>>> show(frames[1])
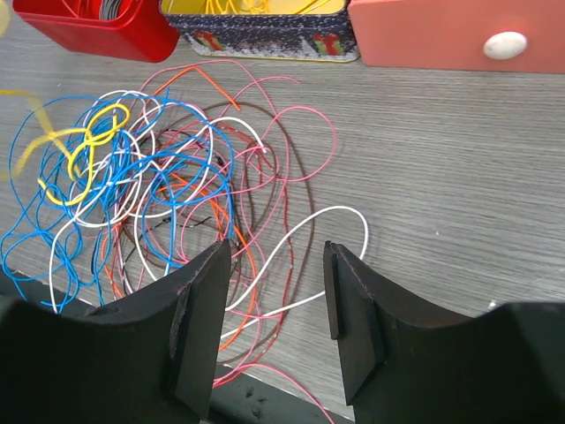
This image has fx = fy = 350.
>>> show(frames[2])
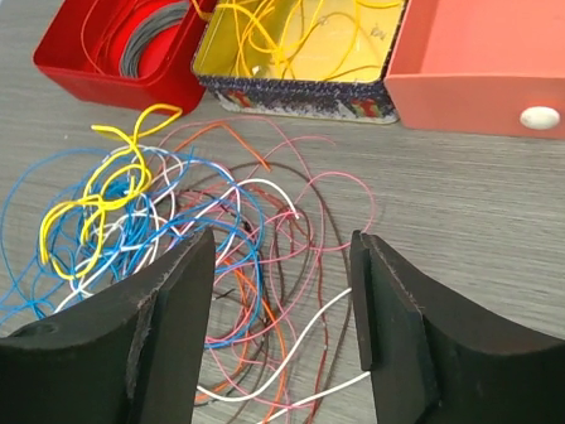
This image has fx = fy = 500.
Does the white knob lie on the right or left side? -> right
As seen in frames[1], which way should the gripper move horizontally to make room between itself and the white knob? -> left
